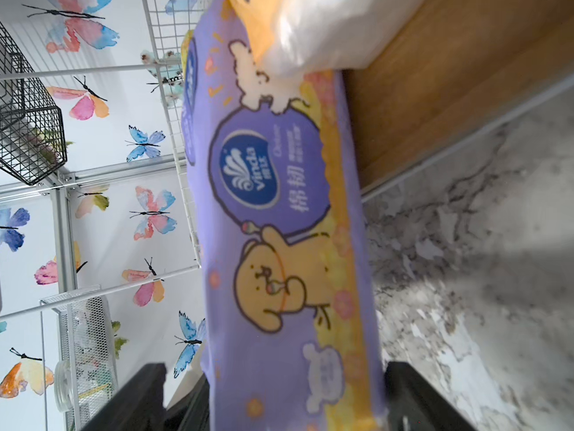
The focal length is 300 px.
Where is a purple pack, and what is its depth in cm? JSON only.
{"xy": [292, 367], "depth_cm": 8.2}
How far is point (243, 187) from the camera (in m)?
0.089
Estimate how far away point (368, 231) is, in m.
0.152
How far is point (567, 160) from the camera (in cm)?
6.9
